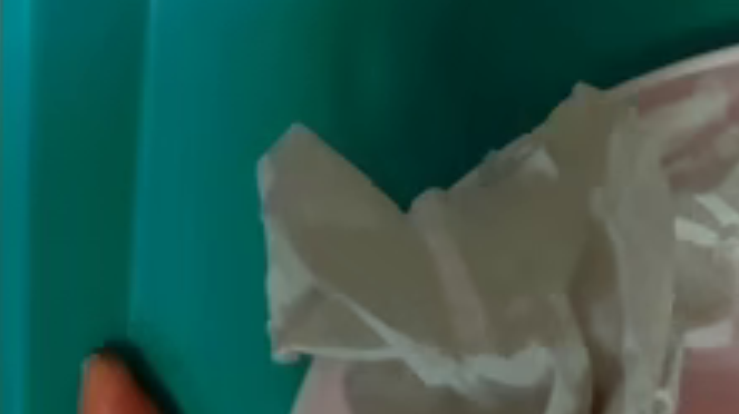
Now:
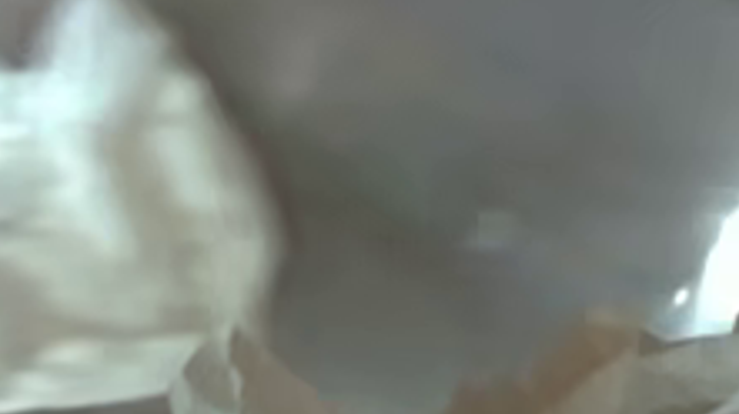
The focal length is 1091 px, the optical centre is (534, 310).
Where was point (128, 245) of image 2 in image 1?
out of view
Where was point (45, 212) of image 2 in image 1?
out of view
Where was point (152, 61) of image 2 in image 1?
out of view
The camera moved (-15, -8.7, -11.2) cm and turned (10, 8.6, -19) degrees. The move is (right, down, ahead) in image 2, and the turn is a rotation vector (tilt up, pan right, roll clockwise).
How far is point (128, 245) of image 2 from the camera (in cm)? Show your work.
Match in image 1: out of view, so can't triangulate
Depth ≈ 23.5 cm
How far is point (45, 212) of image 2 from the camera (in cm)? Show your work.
Match in image 1: out of view, so can't triangulate
Depth ≈ 23.5 cm
